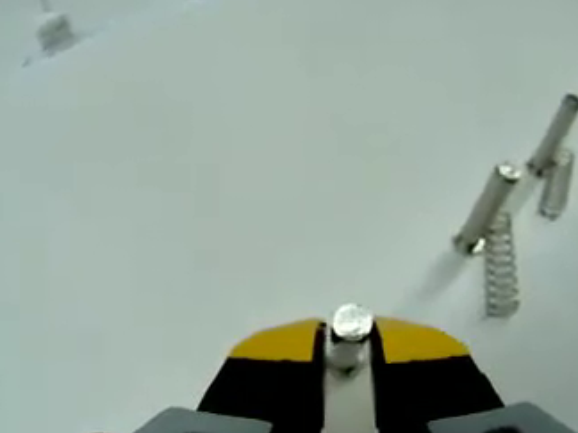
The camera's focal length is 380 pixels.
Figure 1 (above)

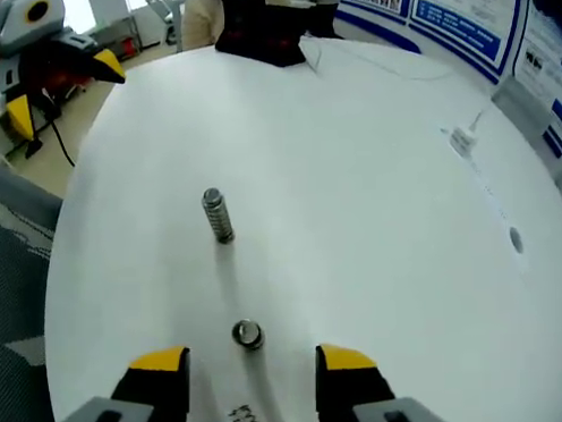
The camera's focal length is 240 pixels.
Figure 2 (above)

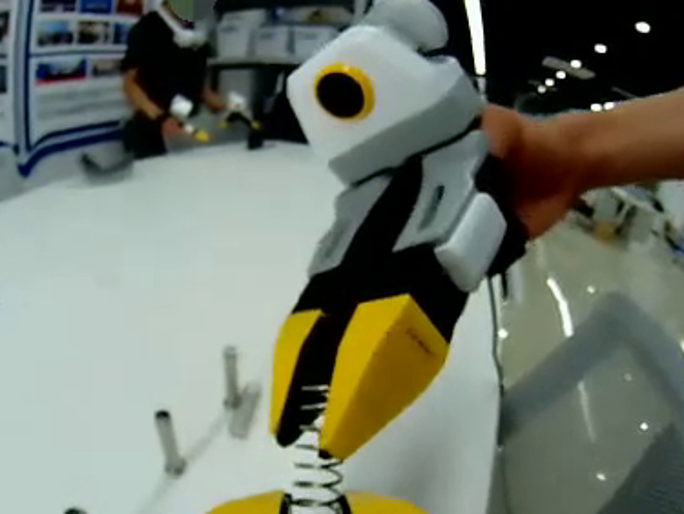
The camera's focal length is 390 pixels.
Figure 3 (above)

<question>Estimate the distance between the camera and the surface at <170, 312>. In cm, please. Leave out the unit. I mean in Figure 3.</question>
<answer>40.8</answer>
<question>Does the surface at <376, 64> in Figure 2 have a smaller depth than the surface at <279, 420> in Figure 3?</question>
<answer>no</answer>
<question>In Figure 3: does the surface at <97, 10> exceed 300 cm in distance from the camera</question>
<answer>no</answer>
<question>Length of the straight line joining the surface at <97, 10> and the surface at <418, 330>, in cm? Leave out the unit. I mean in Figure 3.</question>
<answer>270.6</answer>
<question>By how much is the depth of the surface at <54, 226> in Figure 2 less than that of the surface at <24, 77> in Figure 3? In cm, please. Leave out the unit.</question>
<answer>121.6</answer>
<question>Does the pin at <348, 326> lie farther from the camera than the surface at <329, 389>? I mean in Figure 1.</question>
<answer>no</answer>
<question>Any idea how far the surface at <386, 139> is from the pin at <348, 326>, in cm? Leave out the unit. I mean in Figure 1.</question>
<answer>14.1</answer>
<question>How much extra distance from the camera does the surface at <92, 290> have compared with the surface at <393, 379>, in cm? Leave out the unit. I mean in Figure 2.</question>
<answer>2.4</answer>
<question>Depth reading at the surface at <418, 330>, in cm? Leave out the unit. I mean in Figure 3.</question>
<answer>10.8</answer>
